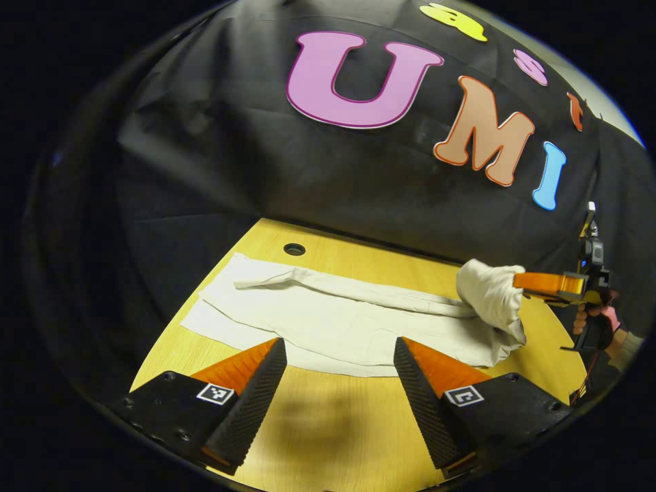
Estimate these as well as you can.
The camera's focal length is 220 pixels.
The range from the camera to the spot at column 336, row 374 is 26.9 centimetres.
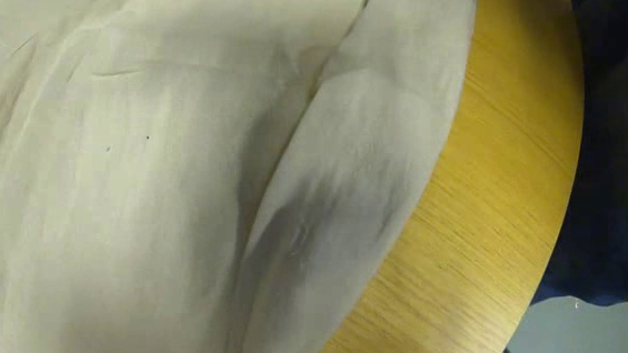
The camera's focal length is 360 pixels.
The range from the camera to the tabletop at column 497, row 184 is 15.0 centimetres.
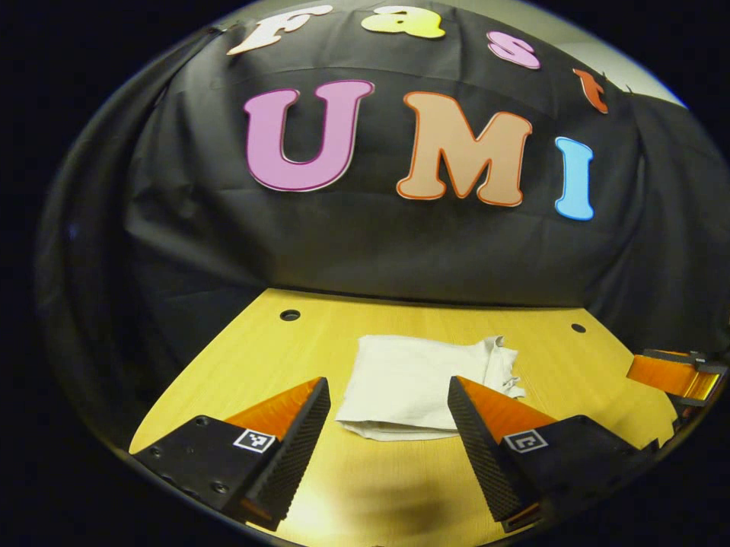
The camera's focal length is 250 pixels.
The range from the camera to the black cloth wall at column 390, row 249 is 58.4 centimetres.
